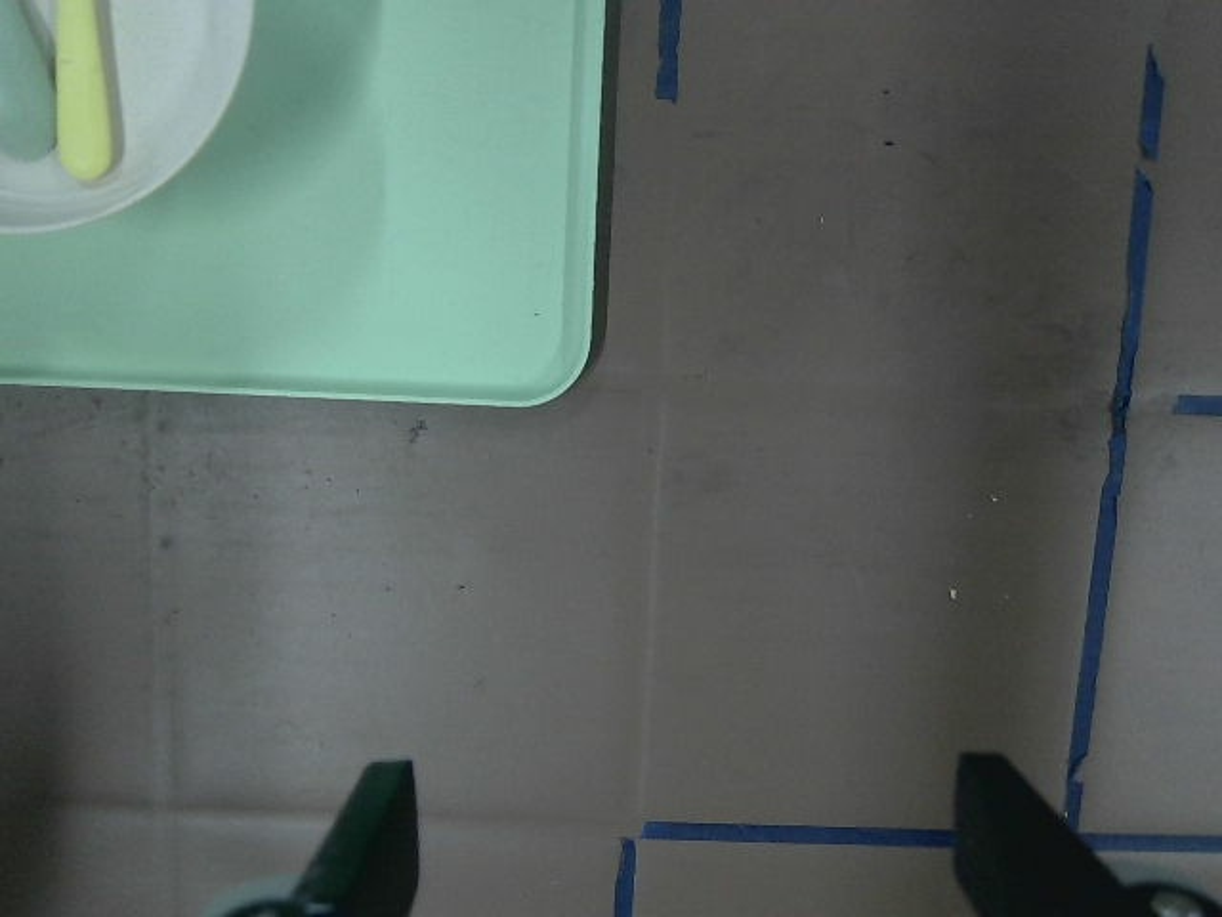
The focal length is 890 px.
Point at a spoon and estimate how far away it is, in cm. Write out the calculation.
Pixel: (83, 94)
Opposite edges: (55, 91), (107, 89)
Apparent size = sqrt((107 - 55)^2 + (91 - 89)^2) = 52 px
Real size ≈ 2.3 cm
Distance = focal length * real size / apparent size = 890 * 2.3 / 52 = 39.4 cm
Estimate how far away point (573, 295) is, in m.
0.430
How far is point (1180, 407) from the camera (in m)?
0.445
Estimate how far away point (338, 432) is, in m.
0.437
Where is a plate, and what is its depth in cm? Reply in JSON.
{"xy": [180, 48], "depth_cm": 40.8}
